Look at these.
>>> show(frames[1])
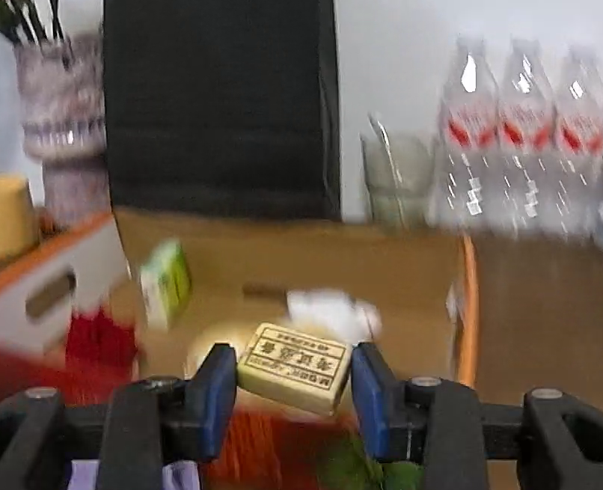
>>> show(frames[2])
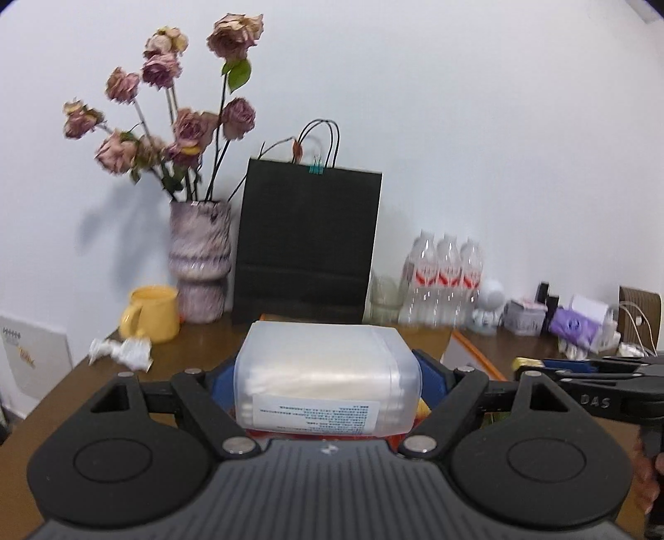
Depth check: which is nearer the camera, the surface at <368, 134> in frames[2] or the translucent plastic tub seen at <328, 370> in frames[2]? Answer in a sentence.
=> In the depth comparison of the surface at <368, 134> in frames[2] and the translucent plastic tub seen at <328, 370> in frames[2], the closer one is the translucent plastic tub seen at <328, 370> in frames[2].
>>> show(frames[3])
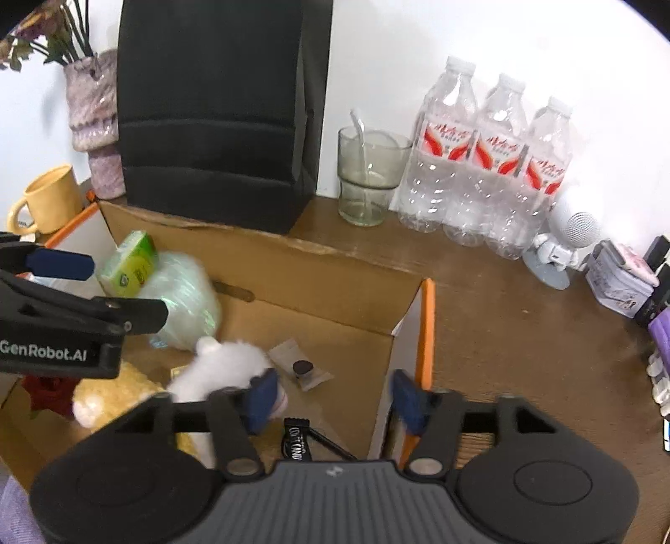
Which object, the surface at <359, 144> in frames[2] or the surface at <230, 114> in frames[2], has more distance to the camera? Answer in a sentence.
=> As for the surface at <359, 144> in frames[2] and the surface at <230, 114> in frames[2], the farther away is the surface at <359, 144> in frames[2].
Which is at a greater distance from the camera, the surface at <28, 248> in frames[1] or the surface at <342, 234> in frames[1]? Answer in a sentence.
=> Ranking the surface at <28, 248> in frames[1] and the surface at <342, 234> in frames[1] by depth, the farther comes out as the surface at <28, 248> in frames[1].
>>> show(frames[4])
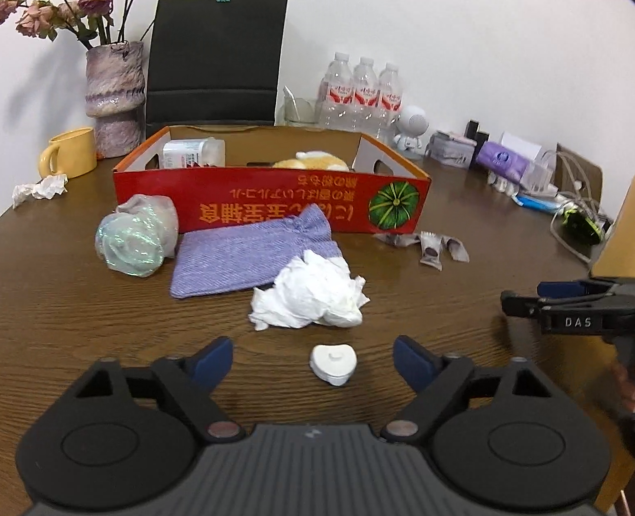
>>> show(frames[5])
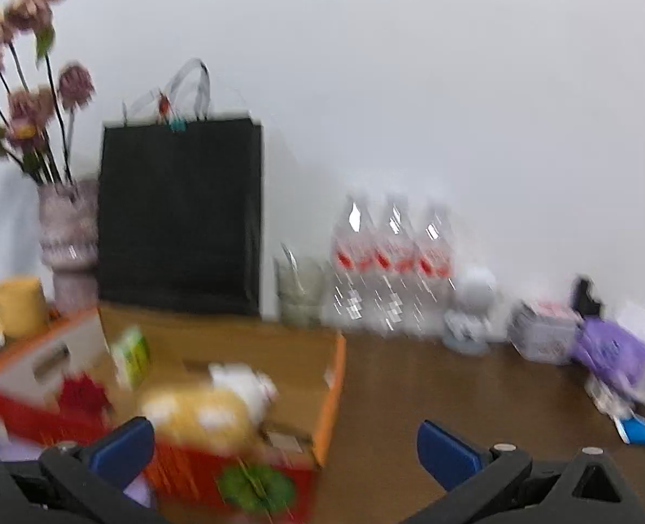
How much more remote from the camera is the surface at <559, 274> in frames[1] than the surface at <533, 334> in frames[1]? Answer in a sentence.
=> The distance from the camera to the surface at <559, 274> in frames[1] minus the distance to the surface at <533, 334> in frames[1] comes out to 9.4 centimeters.
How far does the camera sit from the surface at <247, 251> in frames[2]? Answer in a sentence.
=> From the lens, the surface at <247, 251> in frames[2] is about 55.9 centimeters away.
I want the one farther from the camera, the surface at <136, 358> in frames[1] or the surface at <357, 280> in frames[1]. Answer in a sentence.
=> Between the surface at <357, 280> in frames[1] and the surface at <136, 358> in frames[1], the one that lies farther from the camera is the surface at <357, 280> in frames[1].
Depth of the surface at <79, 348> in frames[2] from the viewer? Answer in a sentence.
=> The picture puts the surface at <79, 348> in frames[2] at a depth of 68.5 centimeters.
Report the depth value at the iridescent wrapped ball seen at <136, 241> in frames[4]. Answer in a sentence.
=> The iridescent wrapped ball seen at <136, 241> in frames[4] appears at a camera distance of 20.6 centimeters.
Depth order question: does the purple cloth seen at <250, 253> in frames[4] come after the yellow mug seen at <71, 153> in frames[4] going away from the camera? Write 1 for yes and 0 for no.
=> 0
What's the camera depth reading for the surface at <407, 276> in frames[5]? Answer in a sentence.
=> The surface at <407, 276> in frames[5] sits 61.8 centimeters from the camera.
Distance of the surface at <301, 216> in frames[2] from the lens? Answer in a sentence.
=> The distance between the lens and the surface at <301, 216> in frames[2] is 56.1 centimeters.
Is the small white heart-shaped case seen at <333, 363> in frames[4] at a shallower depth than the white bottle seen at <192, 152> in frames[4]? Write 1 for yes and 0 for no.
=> 1
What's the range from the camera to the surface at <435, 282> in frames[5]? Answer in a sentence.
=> The surface at <435, 282> in frames[5] sits 61.9 centimeters from the camera.
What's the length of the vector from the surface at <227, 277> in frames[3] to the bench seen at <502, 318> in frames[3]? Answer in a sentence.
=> The segment joining the surface at <227, 277> in frames[3] and the bench seen at <502, 318> in frames[3] has a length of 27.7 centimeters.
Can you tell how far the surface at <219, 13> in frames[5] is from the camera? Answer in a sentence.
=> The range from the camera to the surface at <219, 13> in frames[5] is 60.1 centimeters.
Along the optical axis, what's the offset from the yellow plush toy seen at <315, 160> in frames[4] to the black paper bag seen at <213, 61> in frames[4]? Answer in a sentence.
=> The difference in camera distance, the black paper bag seen at <213, 61> in frames[4] minus the yellow plush toy seen at <315, 160> in frames[4], is 10.9 centimeters.
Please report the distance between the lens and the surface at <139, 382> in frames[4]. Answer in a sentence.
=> The picture puts the surface at <139, 382> in frames[4] at a depth of 7.9 centimeters.
